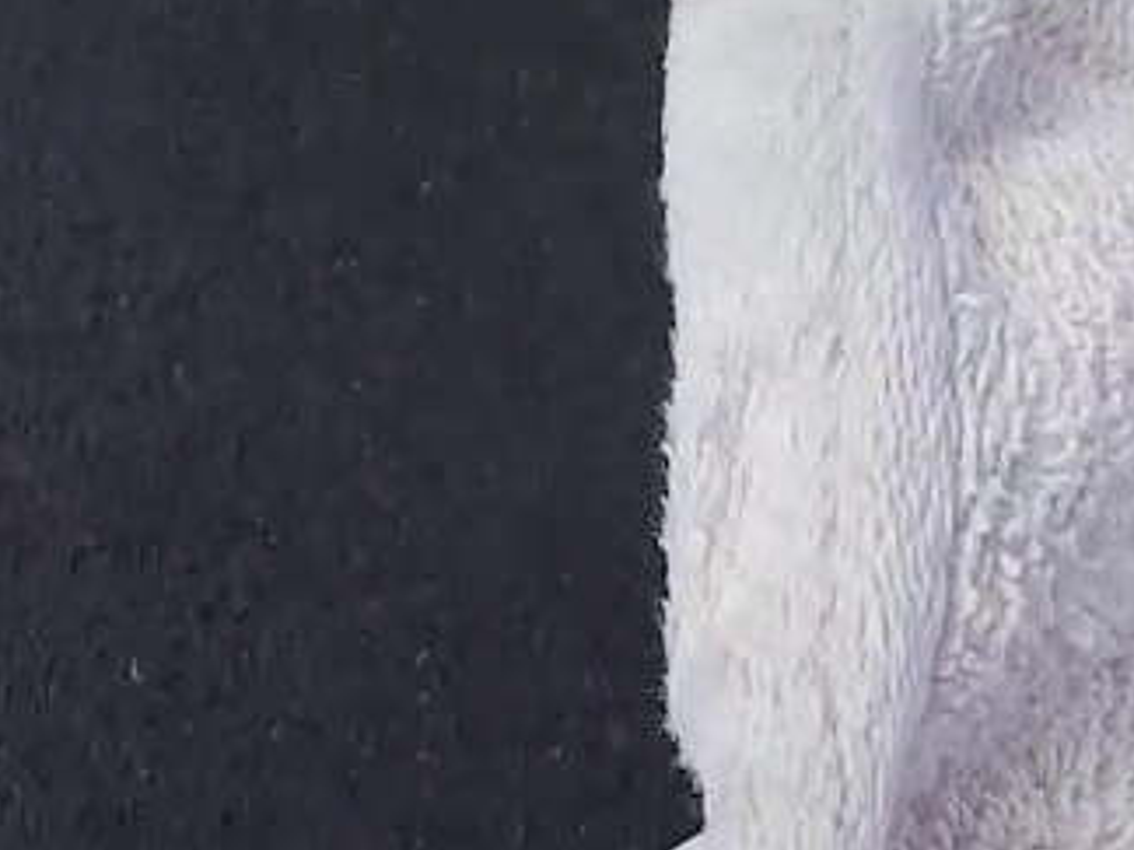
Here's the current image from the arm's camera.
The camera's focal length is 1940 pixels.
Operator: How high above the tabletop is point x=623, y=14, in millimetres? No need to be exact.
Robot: 0
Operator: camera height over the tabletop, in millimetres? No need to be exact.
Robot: 174
